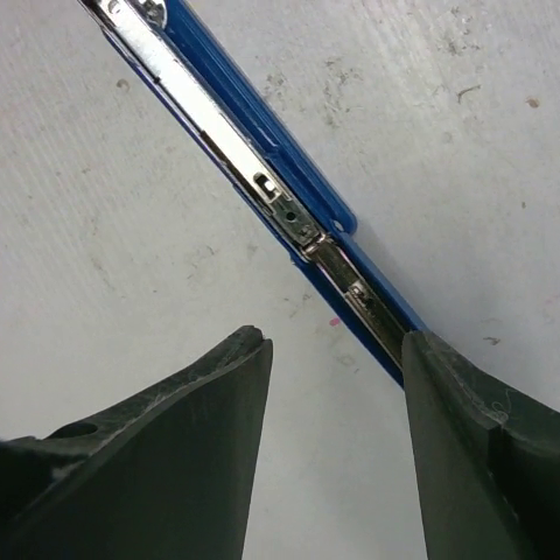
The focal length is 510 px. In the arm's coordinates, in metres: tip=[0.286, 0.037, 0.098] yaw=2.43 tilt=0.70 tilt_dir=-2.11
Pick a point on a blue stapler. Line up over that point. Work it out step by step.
Blue stapler: at (156, 34)
Going straight down, the gripper lands at: (360, 290)
Error right in the picture: about -0.082 m
Error up in the picture: about 0.104 m
Picture right, in the arm's axes = (cos(yaw), sin(yaw)) = (cos(2.43), sin(2.43)) = (-0.757, 0.653)
Picture up, in the arm's axes = (-sin(yaw), cos(yaw)) = (-0.653, -0.757)
Move = error right * picture right + error up * picture up = -0.082 * (-0.757, 0.653) + 0.104 * (-0.653, -0.757) = (-0.006, -0.132) m
Goal = tip + move = (0.286, 0.037) + (-0.006, -0.132) = (0.280, -0.095) m
Distance to move = sqrt((-0.006)^2 + (-0.132)^2) = 0.132 m
Lined up before the move (within 0.02 m)? 0.132 >= 0.02, so no
